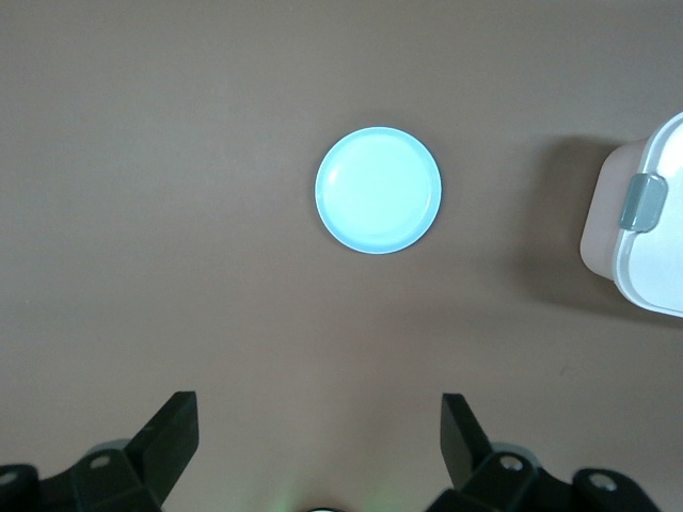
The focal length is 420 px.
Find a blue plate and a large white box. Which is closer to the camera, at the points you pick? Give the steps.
Blue plate: at (377, 191), depth ~ 62.4 cm
Large white box: at (653, 278), depth ~ 47.7 cm
Compare the depths: 47.7 < 62.4
Closer to the camera: large white box
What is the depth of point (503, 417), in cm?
67.6
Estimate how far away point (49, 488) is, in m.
0.102
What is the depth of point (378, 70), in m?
0.604
